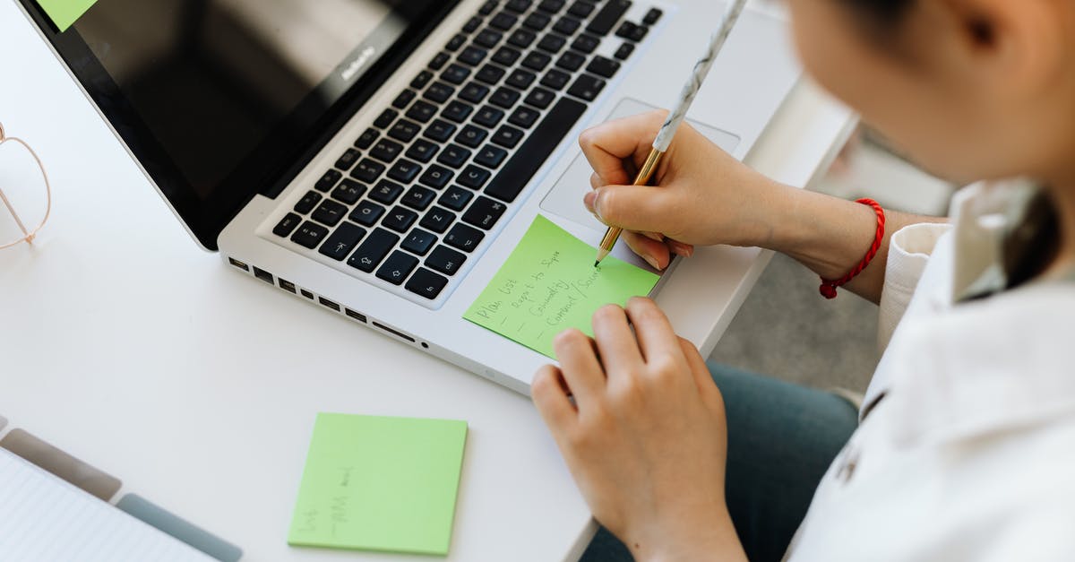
Input: How long is the green sticky note on trackpad near x=554, y=289 at its longest point? Reply in plain English.
Output: Probably 110 millimeters.
Input: I need the width of the green sticky note on trackpad near x=554, y=289. Reply in plain English.
Output: I'd put it at 78 millimeters.
Input: Distance from the green sticky note on trackpad near x=554, y=289 to the black keyboard key near x=536, y=150? Reply in plain English.
Output: I get 104 millimeters.
Input: What is the distance between the camera and the green sticky note on trackpad near x=554, y=289? Reply in plain English.
Output: 800 millimeters or so.
Input: what length is the black keyboard key near x=536, y=150
Reply in plain English.
Output: It measures roughly 75 millimeters.
